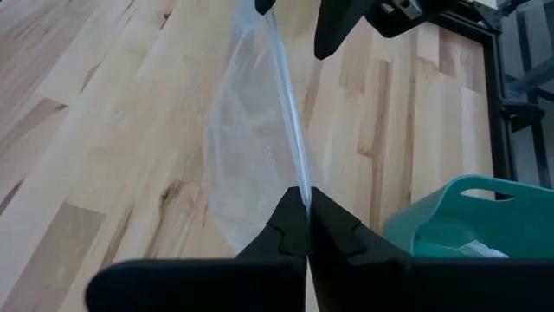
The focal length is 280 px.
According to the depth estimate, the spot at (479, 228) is 333 millimeters from the camera.
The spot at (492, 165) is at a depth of 438 millimeters.
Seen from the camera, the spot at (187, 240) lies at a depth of 301 millimeters.
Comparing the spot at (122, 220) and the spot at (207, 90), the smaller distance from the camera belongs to the spot at (122, 220).
